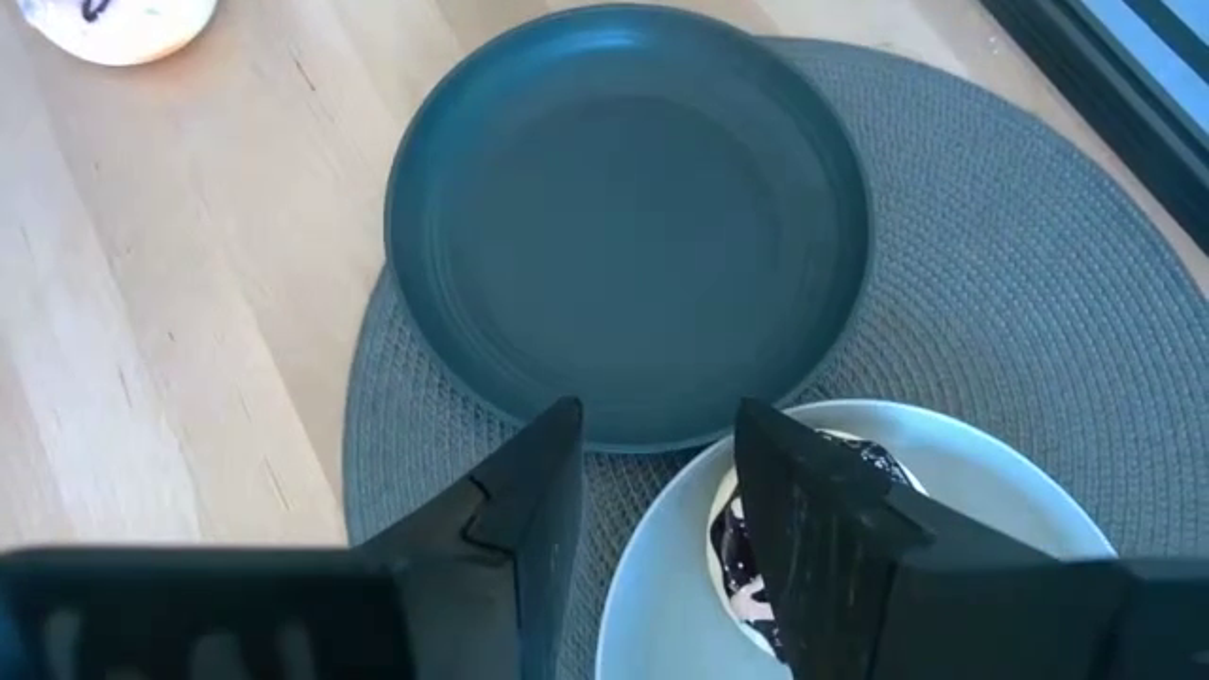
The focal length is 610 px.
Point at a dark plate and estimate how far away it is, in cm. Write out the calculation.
Pixel: (628, 214)
Edge pixels: (419, 331), (838, 122)
Size in the image = sqrt((838 - 419)**2 + (331 - 122)**2) = 468 px
Actual size ~ 19.6 cm
Distance = focal length * actual size / size in the image = 610 * 19.6 / 468 = 25.5 cm
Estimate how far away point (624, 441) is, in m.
0.226
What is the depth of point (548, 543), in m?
0.078
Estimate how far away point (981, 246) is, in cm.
27.4
